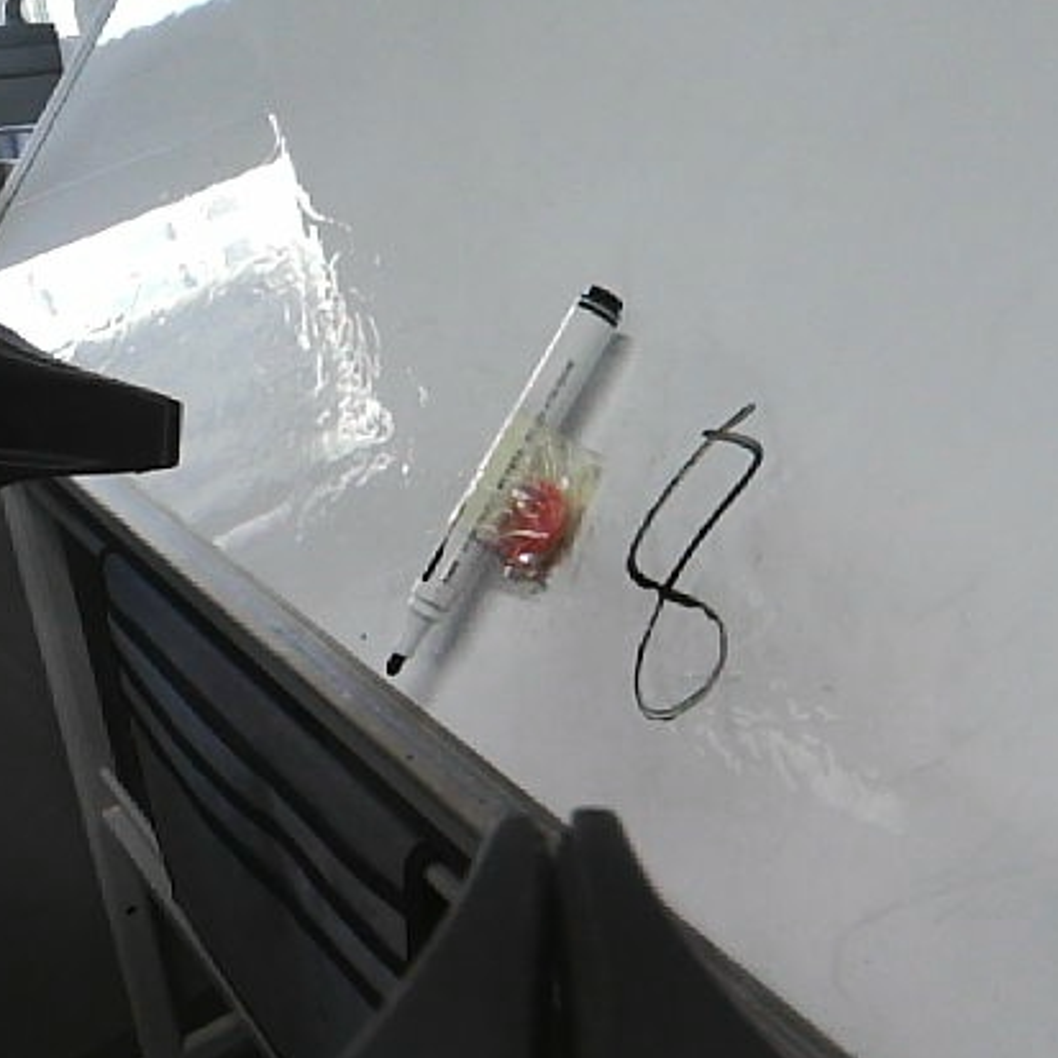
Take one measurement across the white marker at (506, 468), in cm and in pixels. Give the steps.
Actual size ≈ 14.7 cm
Edge pixels: (389, 674), (608, 292)
Size in the image = √((608 - 389)² + (674 - 292)²) = 440 px
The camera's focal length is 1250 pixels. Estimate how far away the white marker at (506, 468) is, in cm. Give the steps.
Distance from the camera = focal length × actual size / size in the image = 1250 × 14.7 / 440 = 41.8 cm
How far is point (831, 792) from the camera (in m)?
0.303
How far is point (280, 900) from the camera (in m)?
0.550
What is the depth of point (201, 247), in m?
0.636
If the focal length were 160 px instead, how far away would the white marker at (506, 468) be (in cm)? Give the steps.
Distance from the camera = focal length × actual size / size in the image = 160 × 14.7 / 440 = 5.3 cm
